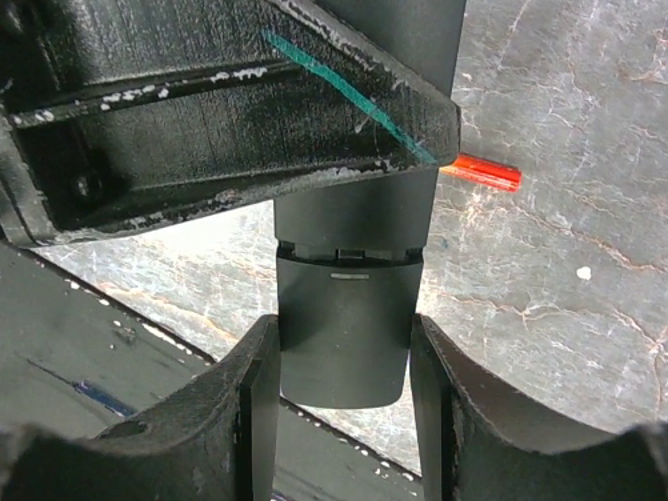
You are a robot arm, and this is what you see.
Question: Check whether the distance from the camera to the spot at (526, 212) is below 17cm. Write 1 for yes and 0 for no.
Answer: 0

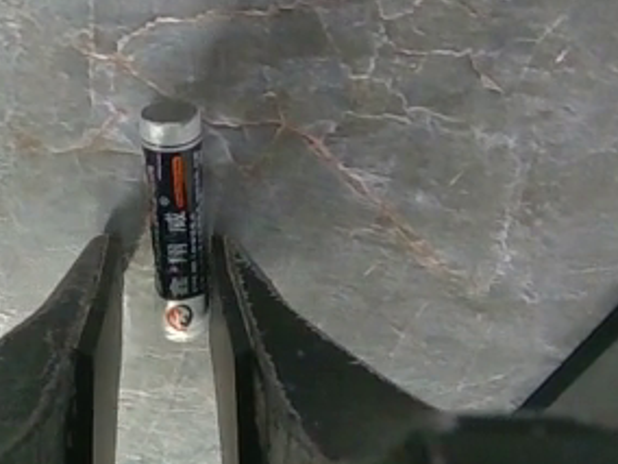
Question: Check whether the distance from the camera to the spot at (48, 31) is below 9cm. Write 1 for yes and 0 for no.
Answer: 0

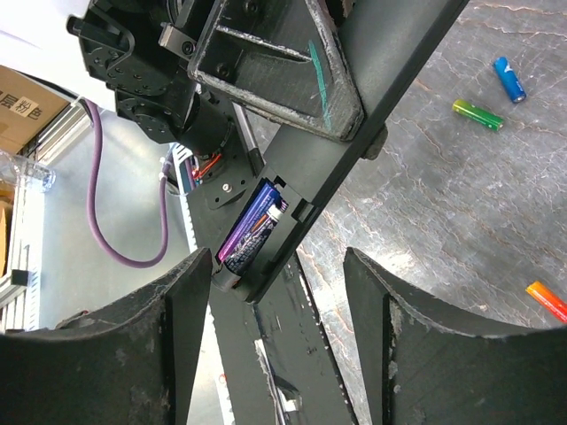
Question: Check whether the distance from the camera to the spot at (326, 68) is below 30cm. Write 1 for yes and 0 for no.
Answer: 1

